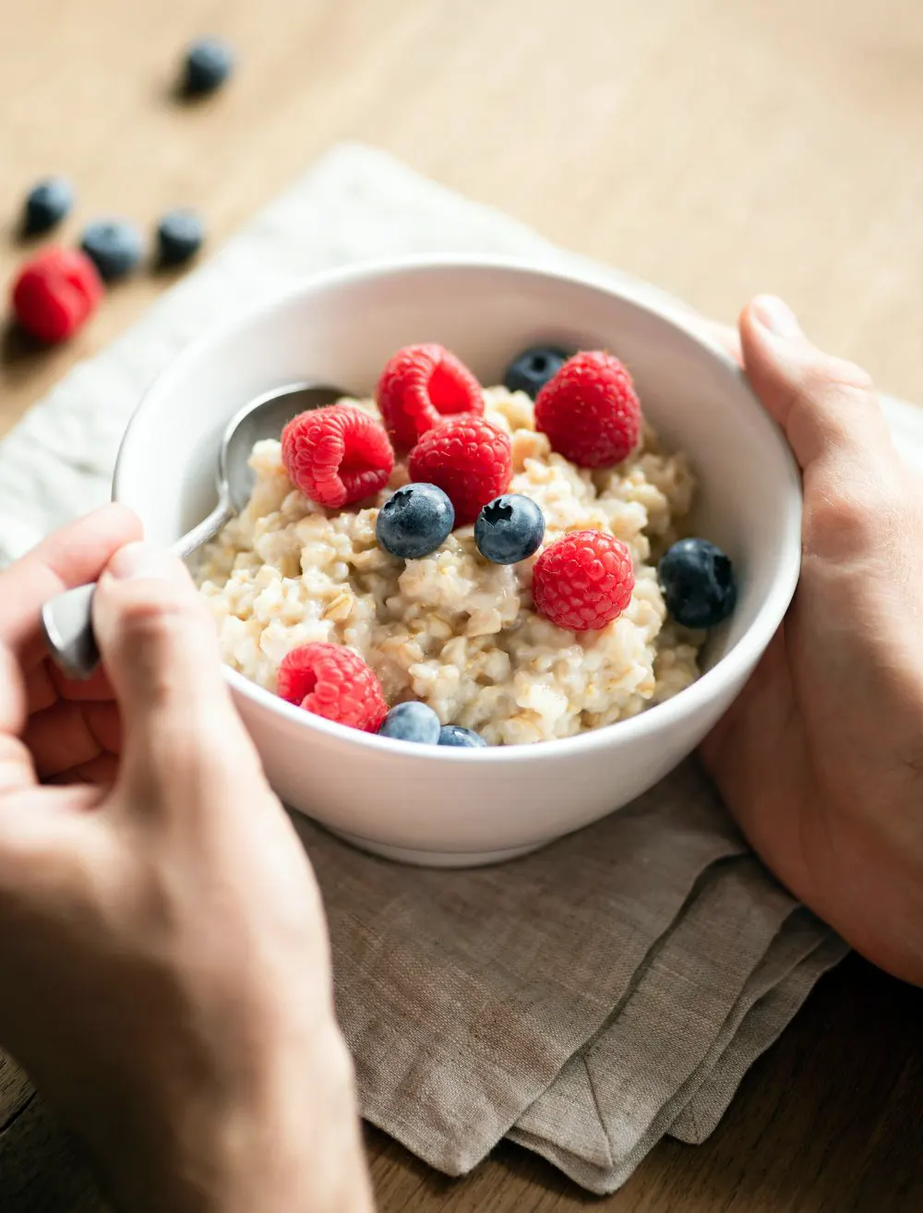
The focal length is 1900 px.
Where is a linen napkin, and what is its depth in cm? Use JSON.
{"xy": [481, 954], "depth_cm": 40.2}
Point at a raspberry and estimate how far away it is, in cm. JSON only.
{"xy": [590, 410], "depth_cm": 41.1}
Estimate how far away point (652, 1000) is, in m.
0.40
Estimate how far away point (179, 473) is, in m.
0.42
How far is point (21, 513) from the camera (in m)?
0.47
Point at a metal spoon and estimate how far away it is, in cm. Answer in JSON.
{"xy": [231, 502], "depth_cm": 42.3}
